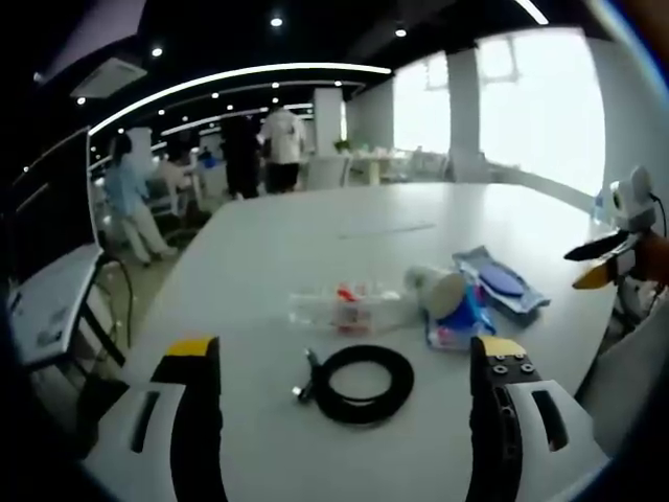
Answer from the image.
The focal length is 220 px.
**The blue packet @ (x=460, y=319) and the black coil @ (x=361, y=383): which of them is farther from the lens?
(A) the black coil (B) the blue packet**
B

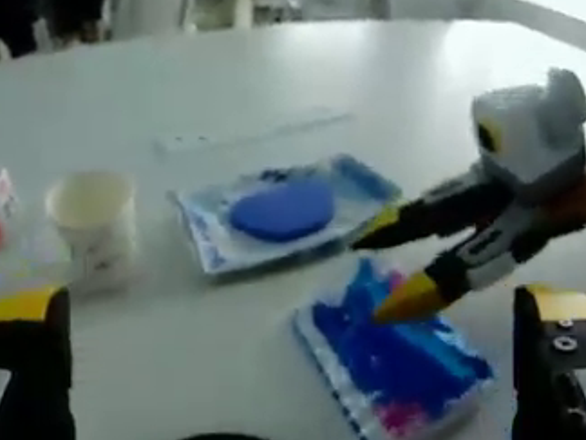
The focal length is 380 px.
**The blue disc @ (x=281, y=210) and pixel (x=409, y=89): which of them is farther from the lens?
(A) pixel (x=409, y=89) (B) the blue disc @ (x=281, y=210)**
A

